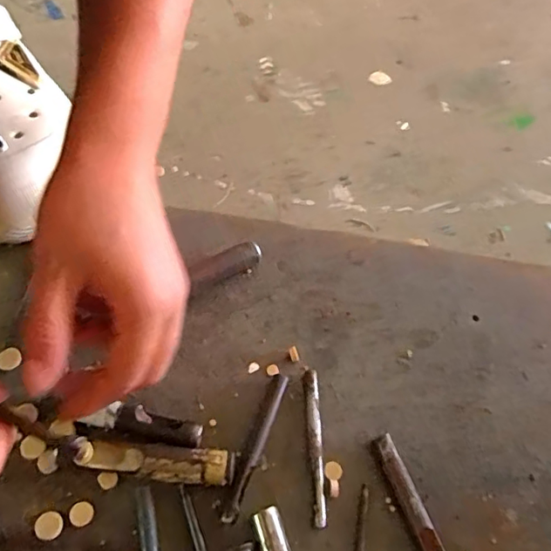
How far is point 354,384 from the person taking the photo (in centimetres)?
33.7

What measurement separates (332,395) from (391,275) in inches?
3.92

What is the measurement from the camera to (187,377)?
0.328 metres

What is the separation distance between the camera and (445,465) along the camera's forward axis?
0.316m

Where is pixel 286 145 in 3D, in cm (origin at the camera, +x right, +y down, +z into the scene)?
(0.9, -11.0, 45.2)

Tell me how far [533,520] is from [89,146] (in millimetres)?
302

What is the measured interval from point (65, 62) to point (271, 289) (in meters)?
0.337

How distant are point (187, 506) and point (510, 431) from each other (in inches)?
7.63

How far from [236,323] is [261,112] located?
21.1 cm

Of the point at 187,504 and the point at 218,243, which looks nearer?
the point at 187,504

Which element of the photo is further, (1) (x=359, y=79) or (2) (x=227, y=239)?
(1) (x=359, y=79)

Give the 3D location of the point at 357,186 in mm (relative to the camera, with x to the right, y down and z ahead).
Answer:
(66, -72, 435)

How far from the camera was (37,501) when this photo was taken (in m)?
0.284

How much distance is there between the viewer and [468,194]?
1.446 feet

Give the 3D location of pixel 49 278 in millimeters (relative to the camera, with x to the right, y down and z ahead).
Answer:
(-99, 1, 233)

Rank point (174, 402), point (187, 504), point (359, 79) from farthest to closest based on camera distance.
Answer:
1. point (359, 79)
2. point (174, 402)
3. point (187, 504)

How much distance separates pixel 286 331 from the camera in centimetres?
34.8

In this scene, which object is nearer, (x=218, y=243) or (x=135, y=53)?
(x=135, y=53)

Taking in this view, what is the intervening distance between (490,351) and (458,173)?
167 millimetres

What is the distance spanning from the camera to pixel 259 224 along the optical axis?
1.307 ft

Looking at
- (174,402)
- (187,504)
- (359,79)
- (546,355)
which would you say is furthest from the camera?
(359,79)

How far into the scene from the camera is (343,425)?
323 millimetres

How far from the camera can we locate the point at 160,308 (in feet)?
0.810
